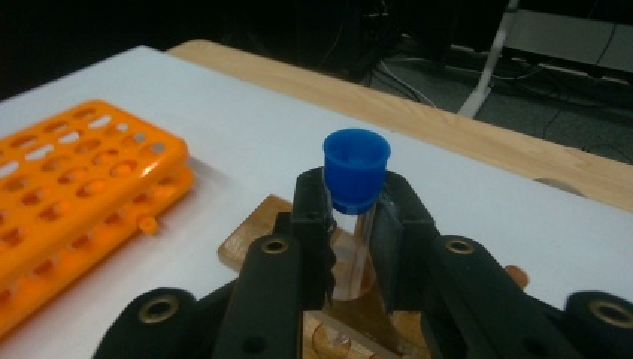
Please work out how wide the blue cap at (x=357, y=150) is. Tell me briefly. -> Approximately 13 mm.
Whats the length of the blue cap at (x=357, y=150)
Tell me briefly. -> close to 19 mm
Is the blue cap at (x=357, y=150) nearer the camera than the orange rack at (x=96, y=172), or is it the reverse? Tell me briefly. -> The blue cap, by the look of it.
